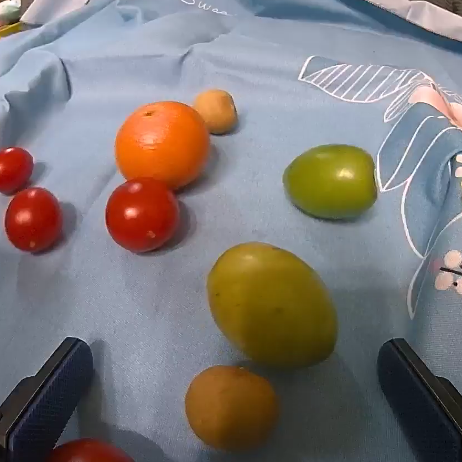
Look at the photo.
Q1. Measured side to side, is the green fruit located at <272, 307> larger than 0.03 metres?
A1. Yes.

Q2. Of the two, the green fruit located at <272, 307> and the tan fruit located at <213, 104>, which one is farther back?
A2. The tan fruit.

